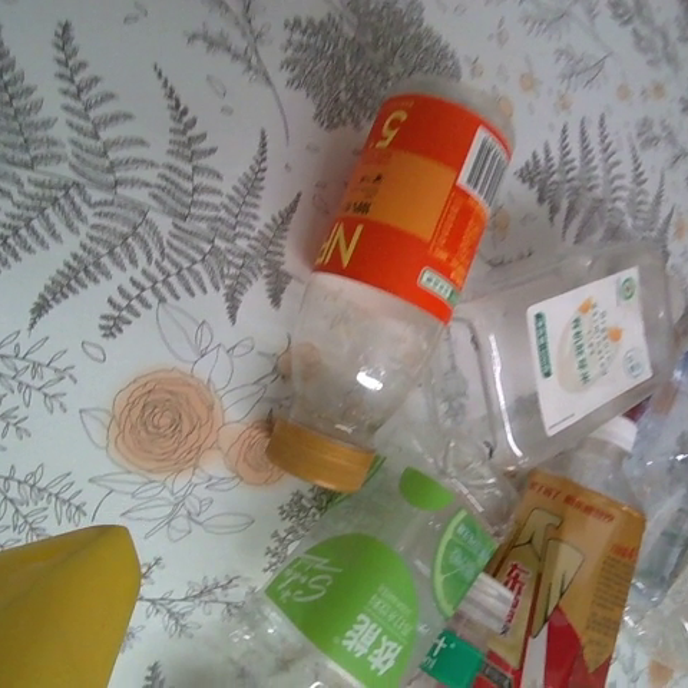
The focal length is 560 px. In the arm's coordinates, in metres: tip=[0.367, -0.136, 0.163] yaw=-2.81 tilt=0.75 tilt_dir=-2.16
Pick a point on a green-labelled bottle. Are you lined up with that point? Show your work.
Green-labelled bottle: at (357, 609)
Spot straight below the gripper: (183, 431)
Error right in the picture ≈ 0.042 m
Error up in the picture ≈ -0.061 m
Picture right, in the arm's axes = (cos(yaw), sin(yaw)) = (cos(-2.81), sin(-2.81)) = (-0.946, -0.326)
Picture up, in the arm's axes = (-sin(yaw), cos(yaw)) = (0.326, -0.946)
Move = error right · picture right + error up · picture up = 0.042 · (-0.946, -0.326) + (-0.061) · (0.326, -0.946) = (-0.060, 0.044) m
Target = tip + move = (0.367, -0.136) + (-0.060, 0.044) = (0.307, -0.092) m
Length of the move = √((-0.060)² + 0.044²) = 0.074 m
Lined up (within 0.02 m)? 0.074 ≥ 0.02, so no
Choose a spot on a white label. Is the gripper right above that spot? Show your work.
White label: at (571, 351)
Spot straight below the gripper: (183, 431)
Error right in the picture ≈ 0.160 m
Error up in the picture ≈ 0.024 m
Picture right, in the arm's axes = (cos(yaw), sin(yaw)) = (cos(-2.81), sin(-2.81)) = (-0.946, -0.326)
Picture up, in the arm's axes = (-sin(yaw), cos(yaw)) = (0.326, -0.946)
Move = error right · picture right + error up · picture up = 0.160 · (-0.946, -0.326) + 0.024 · (0.326, -0.946) = (-0.144, -0.075) m
Target = tip + move = (0.367, -0.136) + (-0.144, -0.075) = (0.223, -0.211) m
Length of the move = √((-0.144)² + (-0.075)²) = 0.162 m
Lined up (within 0.02 m)? 0.162 ≥ 0.02, so no
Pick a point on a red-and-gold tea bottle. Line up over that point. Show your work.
Red-and-gold tea bottle: at (564, 575)
Spot straight below the gripper: (183, 431)
Error right in the picture ≈ 0.154 m
Error up in the picture ≈ -0.080 m
Picture right, in the arm's axes = (cos(yaw), sin(yaw)) = (cos(-2.81), sin(-2.81)) = (-0.946, -0.326)
Picture up, in the arm's axes = (-sin(yaw), cos(yaw)) = (0.326, -0.946)
Move = error right · picture right + error up · picture up = 0.154 · (-0.946, -0.326) + (-0.080) · (0.326, -0.946) = (-0.172, 0.025) m
Target = tip + move = (0.367, -0.136) + (-0.172, 0.025) = (0.195, -0.111) m
Length of the move = √((-0.172)² + 0.025²) = 0.174 m
Lined up before the move (within 0.02 m)? 0.174 ≥ 0.02, so no
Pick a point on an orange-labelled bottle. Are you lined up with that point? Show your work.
Orange-labelled bottle: at (406, 215)
Spot straight below the gripper: (183, 431)
Error right in the picture ≈ 0.063 m
Error up in the picture ≈ 0.077 m
Picture right, in the arm's axes = (cos(yaw), sin(yaw)) = (cos(-2.81), sin(-2.81)) = (-0.946, -0.326)
Picture up, in the arm's axes = (-sin(yaw), cos(yaw)) = (0.326, -0.946)
Move = error right · picture right + error up · picture up = 0.063 · (-0.946, -0.326) + 0.077 · (0.326, -0.946) = (-0.034, -0.093) m
Target = tip + move = (0.367, -0.136) + (-0.034, -0.093) = (0.333, -0.229) m
Length of the move = √((-0.034)² + (-0.093)²) = 0.099 m
Lined up (within 0.02 m)? 0.099 ≥ 0.02, so no
